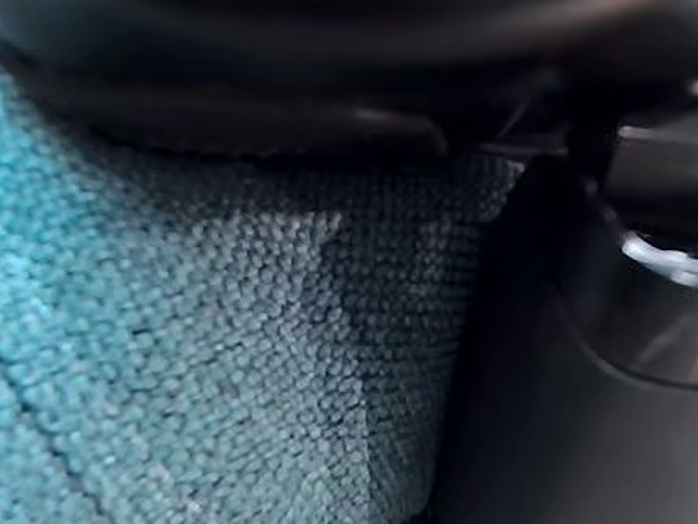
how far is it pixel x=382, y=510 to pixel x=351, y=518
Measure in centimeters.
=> 0.5 centimeters
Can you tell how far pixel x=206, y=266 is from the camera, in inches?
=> 2.4 inches
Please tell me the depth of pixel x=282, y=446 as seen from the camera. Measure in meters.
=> 0.062 meters
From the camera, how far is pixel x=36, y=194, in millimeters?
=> 59 millimeters
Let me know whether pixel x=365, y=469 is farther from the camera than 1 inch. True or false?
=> true
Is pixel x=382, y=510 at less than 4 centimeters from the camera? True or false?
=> false
